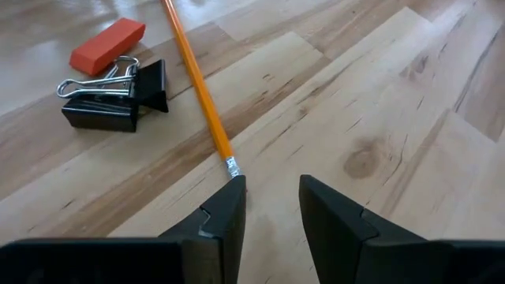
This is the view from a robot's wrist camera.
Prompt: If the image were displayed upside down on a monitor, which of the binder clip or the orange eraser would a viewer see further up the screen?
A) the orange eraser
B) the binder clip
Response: B

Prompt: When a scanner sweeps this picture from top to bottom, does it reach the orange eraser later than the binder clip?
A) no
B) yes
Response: A

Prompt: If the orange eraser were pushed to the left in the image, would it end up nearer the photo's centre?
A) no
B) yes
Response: A

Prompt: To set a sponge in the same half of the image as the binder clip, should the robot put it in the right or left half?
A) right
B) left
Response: B

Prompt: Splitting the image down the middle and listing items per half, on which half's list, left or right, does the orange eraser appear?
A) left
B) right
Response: A

